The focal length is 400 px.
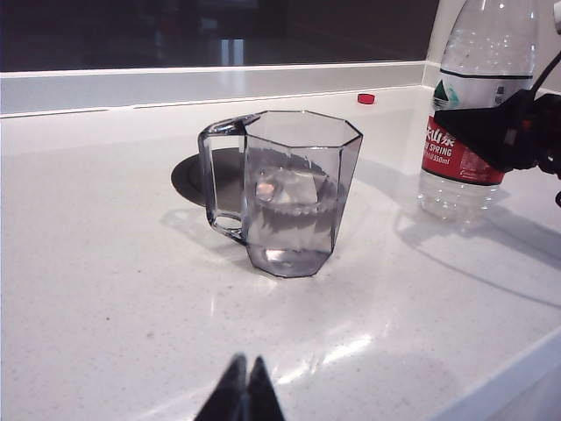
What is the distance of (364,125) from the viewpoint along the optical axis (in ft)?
2.069

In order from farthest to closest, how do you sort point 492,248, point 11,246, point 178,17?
point 178,17
point 492,248
point 11,246

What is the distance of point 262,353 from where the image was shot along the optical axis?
0.224 metres

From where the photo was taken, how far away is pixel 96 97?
620mm

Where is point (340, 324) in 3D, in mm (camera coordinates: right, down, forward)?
(33, 71, 248)

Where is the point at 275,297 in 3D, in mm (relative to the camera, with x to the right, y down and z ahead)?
(-8, 57, 265)

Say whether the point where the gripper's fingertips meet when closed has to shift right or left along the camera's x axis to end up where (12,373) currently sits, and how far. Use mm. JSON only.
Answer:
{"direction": "left", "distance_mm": 130}

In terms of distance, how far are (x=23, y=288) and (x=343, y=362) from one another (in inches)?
8.11

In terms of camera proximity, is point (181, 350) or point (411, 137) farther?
point (411, 137)

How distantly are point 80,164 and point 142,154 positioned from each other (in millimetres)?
66

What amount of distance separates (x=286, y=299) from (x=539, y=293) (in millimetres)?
186

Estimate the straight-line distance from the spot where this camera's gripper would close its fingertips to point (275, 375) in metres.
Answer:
0.128

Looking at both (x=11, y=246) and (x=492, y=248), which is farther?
(x=492, y=248)

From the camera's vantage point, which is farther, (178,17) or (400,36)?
(400,36)

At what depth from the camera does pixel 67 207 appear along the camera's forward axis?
0.345m

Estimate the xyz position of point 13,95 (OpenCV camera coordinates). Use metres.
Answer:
(-0.387, -0.164, 0.562)

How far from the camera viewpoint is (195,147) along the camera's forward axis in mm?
493

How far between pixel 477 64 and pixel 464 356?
0.213 m

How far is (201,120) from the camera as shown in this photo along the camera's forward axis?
0.591 meters

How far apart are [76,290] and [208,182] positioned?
0.359ft

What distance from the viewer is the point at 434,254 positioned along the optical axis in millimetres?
324

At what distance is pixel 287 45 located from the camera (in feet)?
2.544

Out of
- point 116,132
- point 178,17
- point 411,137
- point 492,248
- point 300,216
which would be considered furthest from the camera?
point 178,17

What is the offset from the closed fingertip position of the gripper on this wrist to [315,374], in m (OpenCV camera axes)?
(0.024, 0.050, 0.119)

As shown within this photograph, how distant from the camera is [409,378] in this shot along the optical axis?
0.217 meters

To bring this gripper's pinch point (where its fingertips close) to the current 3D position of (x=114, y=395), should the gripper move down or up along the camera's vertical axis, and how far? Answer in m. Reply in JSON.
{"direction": "down", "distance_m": 0.052}

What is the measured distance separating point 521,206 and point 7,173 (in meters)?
0.521
